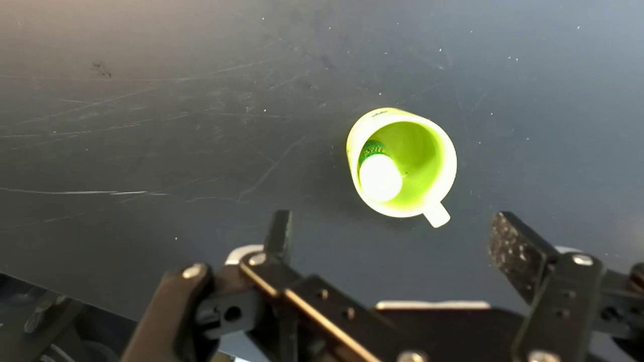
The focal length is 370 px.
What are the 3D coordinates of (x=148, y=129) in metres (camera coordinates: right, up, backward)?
(-0.186, 0.056, -0.392)

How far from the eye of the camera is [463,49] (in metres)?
0.369

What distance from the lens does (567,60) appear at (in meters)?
0.372

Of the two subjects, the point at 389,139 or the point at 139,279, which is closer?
the point at 389,139

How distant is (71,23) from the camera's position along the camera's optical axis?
14.28 inches

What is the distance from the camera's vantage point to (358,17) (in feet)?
1.184

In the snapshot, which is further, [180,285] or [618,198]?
[618,198]

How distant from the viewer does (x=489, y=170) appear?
404mm

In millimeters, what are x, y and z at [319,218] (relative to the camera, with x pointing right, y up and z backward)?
(-6, -41, -421)

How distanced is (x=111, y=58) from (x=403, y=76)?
0.970 feet

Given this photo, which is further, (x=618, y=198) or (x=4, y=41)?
(x=618, y=198)

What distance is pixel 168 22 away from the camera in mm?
363

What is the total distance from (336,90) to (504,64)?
0.171 m

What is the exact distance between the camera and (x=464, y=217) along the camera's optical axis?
420mm

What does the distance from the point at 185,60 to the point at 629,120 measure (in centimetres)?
46.4

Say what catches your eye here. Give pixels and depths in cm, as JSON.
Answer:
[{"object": "mug", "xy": [447, 183], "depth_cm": 30.7}, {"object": "glue stick", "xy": [380, 177], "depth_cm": 28.3}]

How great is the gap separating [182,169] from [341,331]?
364 mm

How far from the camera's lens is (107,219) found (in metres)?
0.420
